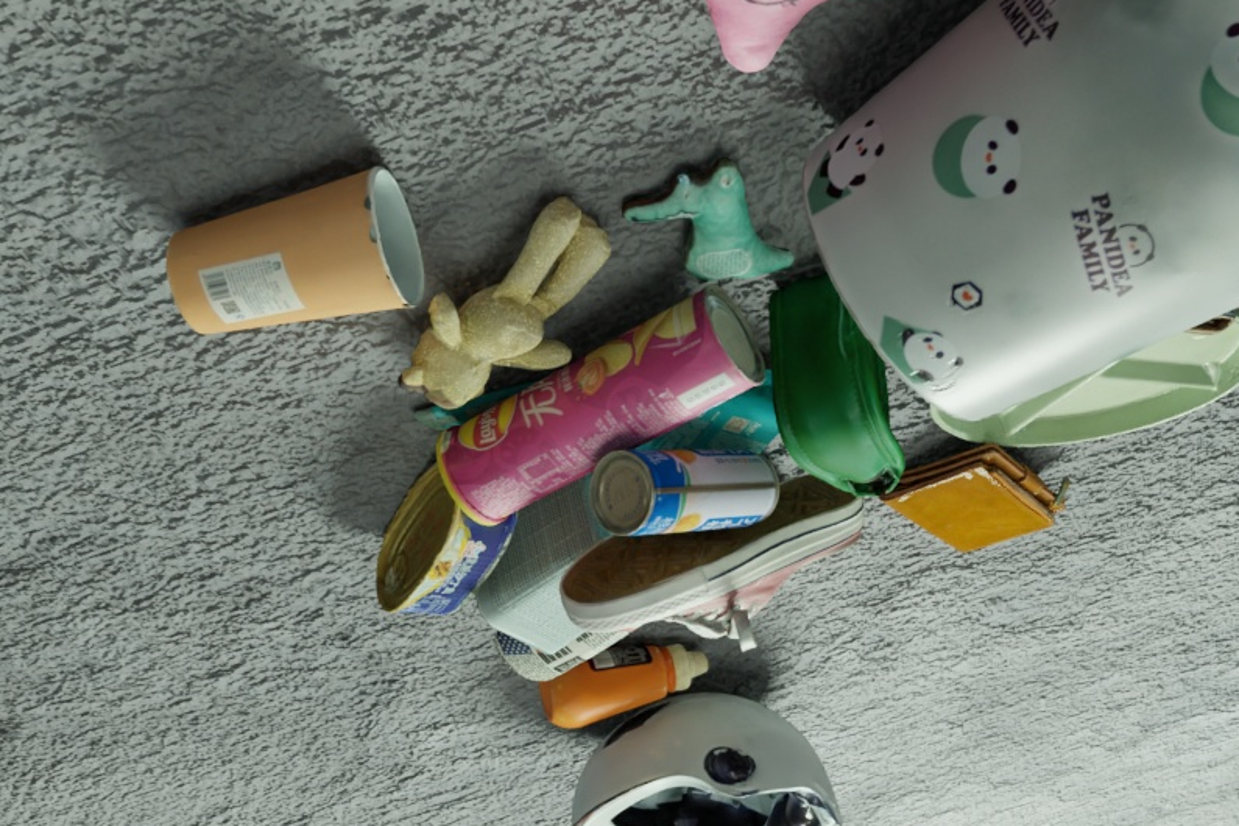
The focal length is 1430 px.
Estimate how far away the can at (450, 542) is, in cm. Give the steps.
Opposite edges: (456, 501), (383, 609)
Actual size ≈ 9.3 cm
Size in pixels = sqrt((456 - 383)^2 + (609 - 501)^2) = 130 px
Depth = focal length * actual size / size in pixels = 1430 * 9.3 / 130 = 102.3 cm
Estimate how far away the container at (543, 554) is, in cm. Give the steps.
Opposite edges: (590, 477), (503, 633)
Actual size ≈ 13.2 cm
Size in pixels = sqrt((590 - 503)^2 + (633 - 477)^2) = 179 px
Depth = focal length * actual size / size in pixels = 1430 * 13.2 / 179 = 105.5 cm
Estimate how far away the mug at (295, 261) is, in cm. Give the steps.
Opposite edges: (171, 292), (417, 231)
Actual size ≈ 13.9 cm
Size in pixels = sqrt((417 - 171)^2 + (292 - 231)^2) = 253 px
Depth = focal length * actual size / size in pixels = 1430 * 13.9 / 253 = 78.6 cm
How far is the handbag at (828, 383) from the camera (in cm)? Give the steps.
Opposite edges: (812, 275), (857, 495)
Actual size ≈ 14.5 cm
Size in pixels = sqrt((857 - 812)^2 + (495 - 275)^2) = 225 px
Depth = focal length * actual size / size in pixels = 1430 * 14.5 / 225 = 92.2 cm
